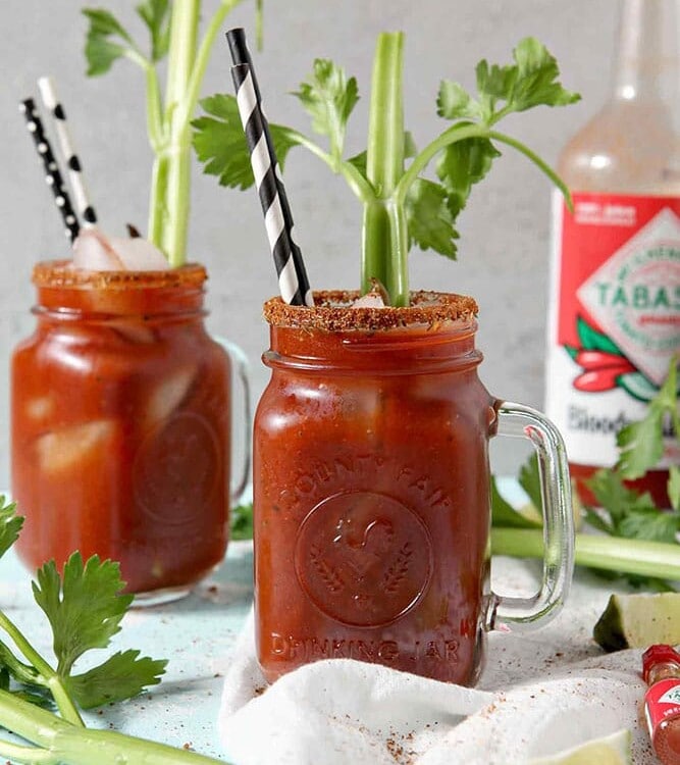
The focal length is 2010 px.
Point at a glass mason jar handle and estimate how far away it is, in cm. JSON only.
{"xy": [551, 519], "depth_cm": 69.0}
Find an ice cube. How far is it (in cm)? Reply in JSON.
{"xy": [116, 253], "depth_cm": 77.8}
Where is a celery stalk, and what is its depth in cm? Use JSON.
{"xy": [385, 174], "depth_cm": 67.6}
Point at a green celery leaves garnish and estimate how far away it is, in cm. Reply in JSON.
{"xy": [391, 149], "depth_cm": 67.6}
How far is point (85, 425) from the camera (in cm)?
77.2
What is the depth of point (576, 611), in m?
0.787
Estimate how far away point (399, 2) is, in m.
1.036
